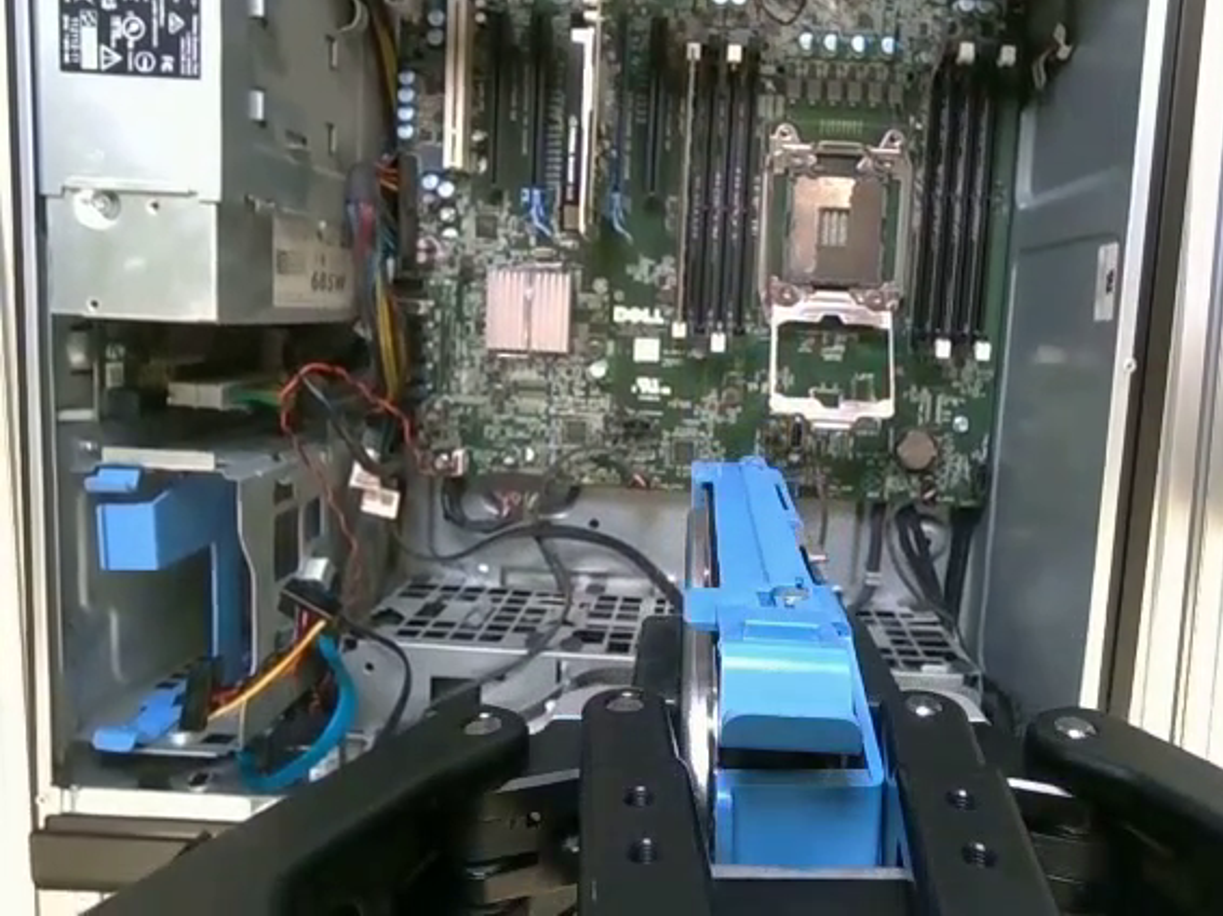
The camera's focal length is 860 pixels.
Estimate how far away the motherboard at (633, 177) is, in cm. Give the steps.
Actual span ≈ 31.2 cm
Endpoints: (401, 165), (1010, 199)
Apparent span = √((1010 − 401)² + (199 − 165)²) = 610 px
Distance from the camera = focal length × actual span ÷ apparent span = 860 × 31.2 ÷ 610 = 44.0 cm
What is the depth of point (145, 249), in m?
0.31
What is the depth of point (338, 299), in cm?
40.7
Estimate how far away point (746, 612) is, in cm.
12.5
